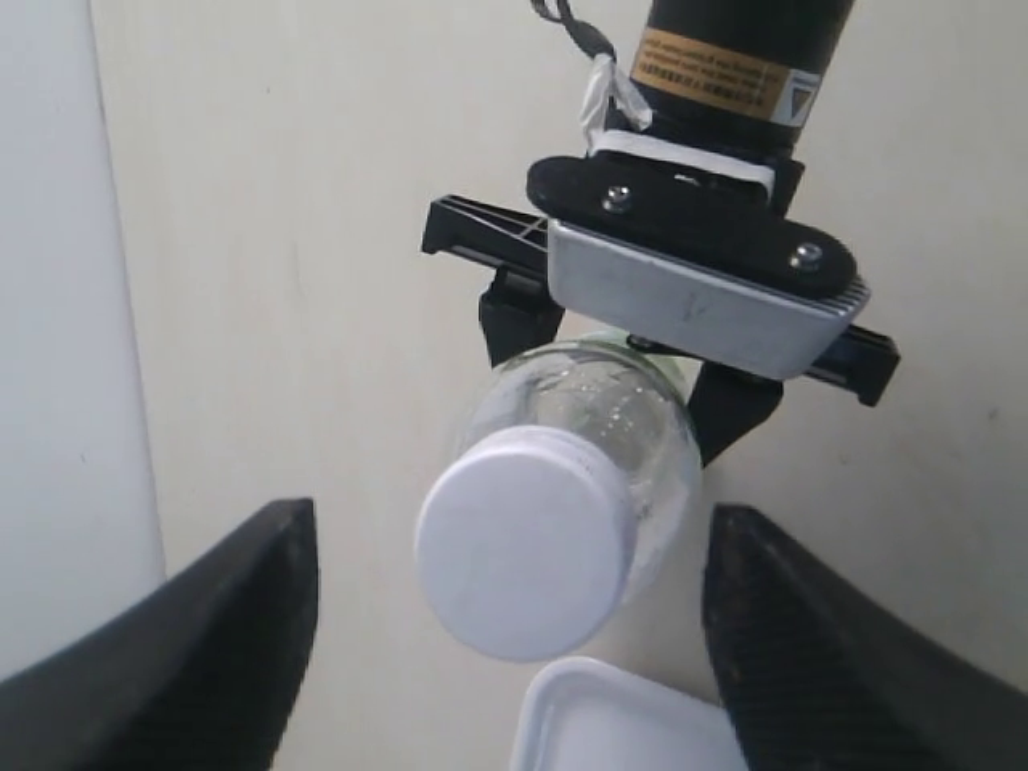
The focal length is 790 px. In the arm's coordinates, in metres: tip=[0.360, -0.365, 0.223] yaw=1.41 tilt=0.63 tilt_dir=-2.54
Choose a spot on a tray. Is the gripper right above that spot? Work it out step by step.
Tray: at (627, 725)
Where the gripper would land: (569, 543)
Error right in the picture ≈ -0.067 m (as if seen from straight overhead; perspective puts the point's pixel right of the landing spot)
Error up in the picture ≈ -0.116 m
Picture right, in the arm's axes = (cos(yaw), sin(yaw)) = (cos(1.41), sin(1.41)) = (0.160, 0.987)
Picture up, in the arm's axes = (-sin(yaw), cos(yaw)) = (-0.987, 0.160)
Move = error right × picture right + error up × picture up = -0.067 × (0.160, 0.987) + (-0.116) × (-0.987, 0.160) = (0.104, -0.085) m
Target = tip + move = (0.360, -0.365) + (0.104, -0.085) = (0.464, -0.450) m
Distance to move = √(0.104² + (-0.085)²) = 0.134 m
Lined up (within 0.02 m)? 0.134 ≥ 0.02, so no
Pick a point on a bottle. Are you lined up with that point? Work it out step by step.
Bottle: at (619, 410)
Where the gripper would land: (569, 543)
Error right in the picture ≈ -0.008 m (as if seen from straight overhead; perspective puts the point's pixel right of the landing spot)
Error up in the picture ≈ 0.023 m
Picture right, in the arm's axes = (cos(yaw), sin(yaw)) = (cos(1.41), sin(1.41)) = (0.160, 0.987)
Picture up, in the arm's axes = (-sin(yaw), cos(yaw)) = (-0.987, 0.160)
Move = error right × picture right + error up × picture up = -0.008 × (0.160, 0.987) + 0.023 × (-0.987, 0.160) = (-0.024, -0.004) m
Target = tip + move = (0.360, -0.365) + (-0.024, -0.004) = (0.336, -0.369) m
Distance to move = √((-0.024)² + (-0.004)²) = 0.024 m
Lined up (within 0.02 m)? 0.024 ≥ 0.02, so no
